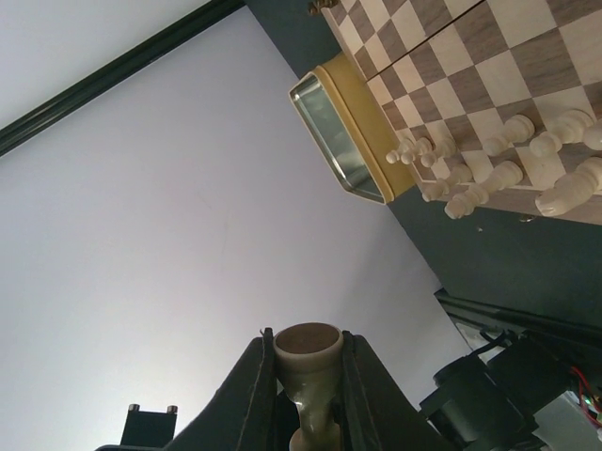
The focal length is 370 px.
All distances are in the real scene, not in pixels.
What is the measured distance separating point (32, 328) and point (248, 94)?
62.6 cm

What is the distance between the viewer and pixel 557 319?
0.361 m

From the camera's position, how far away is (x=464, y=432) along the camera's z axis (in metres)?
0.350

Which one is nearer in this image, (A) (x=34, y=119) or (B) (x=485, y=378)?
(B) (x=485, y=378)

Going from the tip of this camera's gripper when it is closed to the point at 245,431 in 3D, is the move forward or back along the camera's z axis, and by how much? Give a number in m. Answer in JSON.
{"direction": "back", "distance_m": 0.043}

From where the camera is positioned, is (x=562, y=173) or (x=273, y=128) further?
(x=273, y=128)

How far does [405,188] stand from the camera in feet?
1.454

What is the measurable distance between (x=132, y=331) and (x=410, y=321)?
53.5cm

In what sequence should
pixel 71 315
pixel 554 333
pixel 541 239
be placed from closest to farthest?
pixel 541 239
pixel 554 333
pixel 71 315

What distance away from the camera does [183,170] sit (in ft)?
2.424

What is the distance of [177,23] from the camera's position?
742 millimetres

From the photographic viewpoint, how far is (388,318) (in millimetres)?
704

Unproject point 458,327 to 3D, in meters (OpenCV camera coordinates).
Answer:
(0.302, 0.189, 0.685)

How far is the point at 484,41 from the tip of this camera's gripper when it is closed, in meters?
0.205

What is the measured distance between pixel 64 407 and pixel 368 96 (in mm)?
766

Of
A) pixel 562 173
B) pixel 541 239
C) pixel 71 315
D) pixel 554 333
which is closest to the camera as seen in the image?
pixel 562 173

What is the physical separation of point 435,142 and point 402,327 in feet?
1.546

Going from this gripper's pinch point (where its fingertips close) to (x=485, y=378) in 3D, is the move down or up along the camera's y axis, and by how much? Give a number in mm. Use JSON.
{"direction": "down", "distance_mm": 122}

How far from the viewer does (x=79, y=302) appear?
0.711 m

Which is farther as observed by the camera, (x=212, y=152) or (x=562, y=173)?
(x=212, y=152)

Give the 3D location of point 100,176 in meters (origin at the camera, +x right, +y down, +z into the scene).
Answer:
(-0.399, -0.102, 0.740)

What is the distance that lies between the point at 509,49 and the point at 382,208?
53.3cm

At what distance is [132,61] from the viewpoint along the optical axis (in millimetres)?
738

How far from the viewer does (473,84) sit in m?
0.235

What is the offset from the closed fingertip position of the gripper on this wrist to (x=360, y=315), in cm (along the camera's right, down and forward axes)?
(11.9, 13.7, 61.0)

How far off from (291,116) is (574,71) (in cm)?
61.2

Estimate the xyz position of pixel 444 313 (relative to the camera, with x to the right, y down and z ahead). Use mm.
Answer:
(283, 167, 704)
